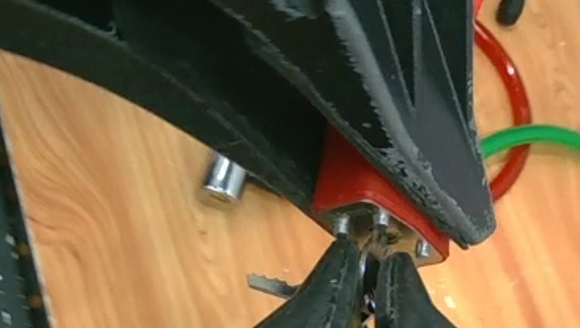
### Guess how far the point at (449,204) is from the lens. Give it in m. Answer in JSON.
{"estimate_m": 0.137}

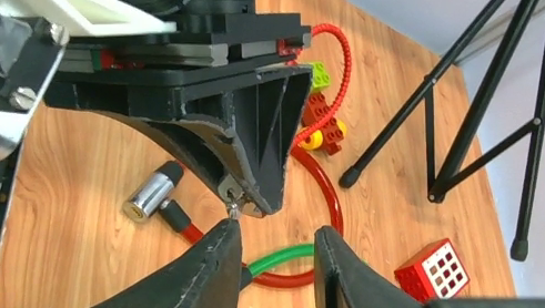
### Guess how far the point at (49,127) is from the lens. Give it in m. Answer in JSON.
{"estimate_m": 0.393}

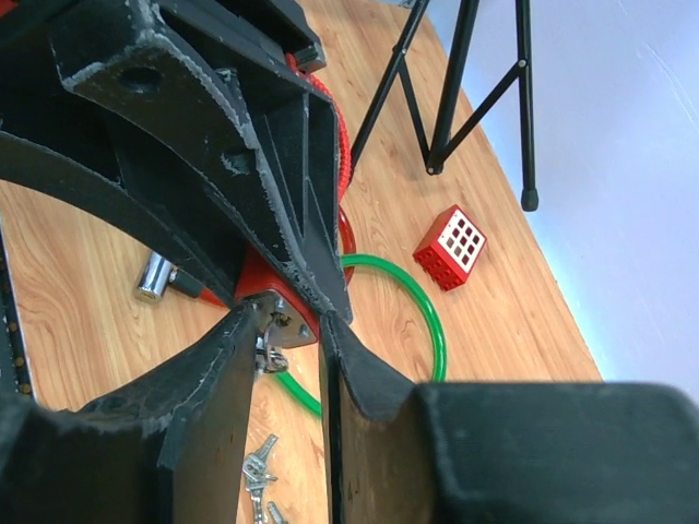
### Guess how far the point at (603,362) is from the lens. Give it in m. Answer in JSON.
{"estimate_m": 0.737}

